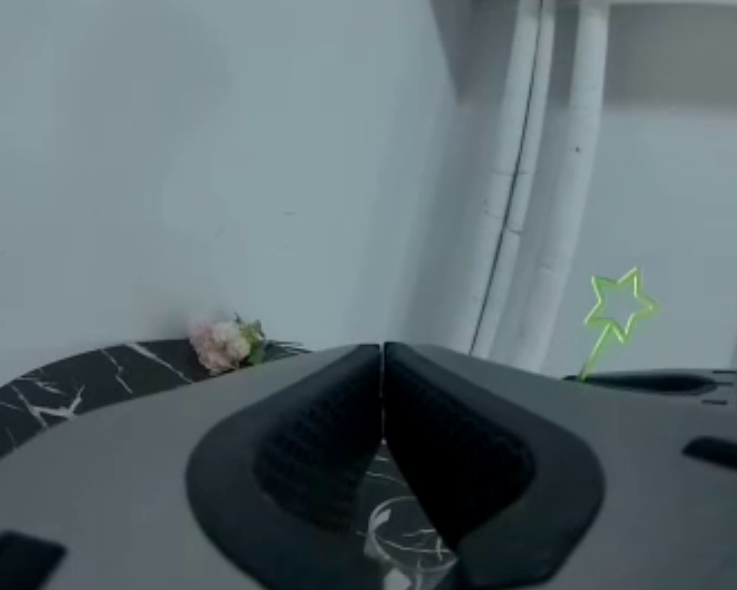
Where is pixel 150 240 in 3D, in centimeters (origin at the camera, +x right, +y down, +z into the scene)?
(-41.5, -8.2, 58.5)

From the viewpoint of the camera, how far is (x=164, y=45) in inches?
17.19

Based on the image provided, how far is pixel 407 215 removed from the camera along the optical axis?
46.49 inches

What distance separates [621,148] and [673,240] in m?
0.341

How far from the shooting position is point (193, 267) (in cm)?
67.2

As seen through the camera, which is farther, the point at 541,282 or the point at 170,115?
the point at 541,282

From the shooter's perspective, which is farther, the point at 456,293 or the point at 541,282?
the point at 456,293

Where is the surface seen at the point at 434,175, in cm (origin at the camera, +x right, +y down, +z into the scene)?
(25.7, -45.2, 122.8)

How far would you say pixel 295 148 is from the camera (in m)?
0.737

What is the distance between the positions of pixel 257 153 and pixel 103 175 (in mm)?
316

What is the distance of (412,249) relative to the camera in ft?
4.174

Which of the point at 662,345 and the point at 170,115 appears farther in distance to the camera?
the point at 662,345

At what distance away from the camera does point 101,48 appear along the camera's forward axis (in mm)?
370

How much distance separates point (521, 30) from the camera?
0.778 meters

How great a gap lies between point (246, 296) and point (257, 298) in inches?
1.25

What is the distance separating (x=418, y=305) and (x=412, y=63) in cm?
90.6

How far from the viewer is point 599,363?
3.375ft

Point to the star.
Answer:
(621, 302)
